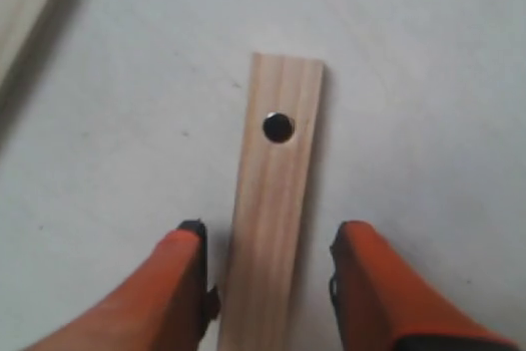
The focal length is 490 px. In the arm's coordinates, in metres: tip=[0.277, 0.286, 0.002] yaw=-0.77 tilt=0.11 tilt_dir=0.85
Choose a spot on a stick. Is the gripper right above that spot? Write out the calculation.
Stick: at (286, 83)
Spot straight below the gripper: (274, 254)
Offset right in the picture: about 0.002 m
Offset up in the picture: about 0.041 m
Picture right, in the arm's axes = (cos(yaw), sin(yaw)) = (cos(-0.77), sin(-0.77)) = (0.718, -0.696)
Picture up, in the arm's axes = (-sin(yaw), cos(yaw)) = (0.696, 0.718)
Move = offset right * picture right + offset up * picture up = 0.002 * (0.718, -0.696) + 0.041 * (0.696, 0.718) = (0.030, 0.028) m
New position = tip + move = (0.277, 0.286) + (0.030, 0.028) = (0.307, 0.314) m
Length of the move = sqrt(0.030^2 + 0.028^2) = 0.041 m
Lined up (within 0.02 m)? 0.041 >= 0.02, so no
